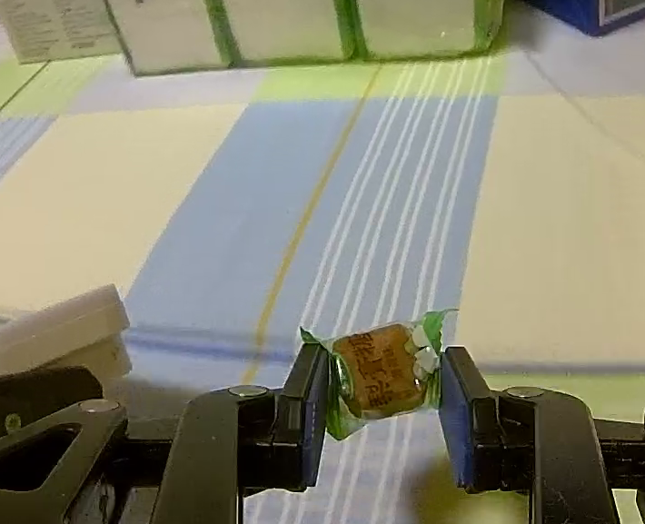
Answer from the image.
[request] Does the point at (187, 142) appear closer to the camera than the point at (140, 249) in this picture? Return a boolean.
[reply] false
[request] How far off is the point at (126, 189) from whoever took this picture in mm? No need to be exact. Leave out the unit.
[reply] 358
[request] What's the camera depth reading for the point at (273, 194) in mm? No need to be exact. Leave out the unit.
[reply] 329
[request] Depth to the point at (265, 217), please. I need it in mm. No need to be exact. Leave out the unit.
[reply] 318
[request] What's the range from the camera to the point at (590, 212) in mm? No need to be exact. Leave out the unit.
[reply] 275
[request] How far is it from the point at (187, 142) over to the point at (273, 194) in mm? No need to be exact. Leave out the unit.
[reply] 82
[request] How far away from the viewer does the point at (221, 16) sit in mm? No need to be exact. Leave out the unit.
[reply] 403
[request] What distance separates the point at (140, 249) from the point at (221, 16) in mm? No need to be exact. Leave out the unit.
[reply] 169
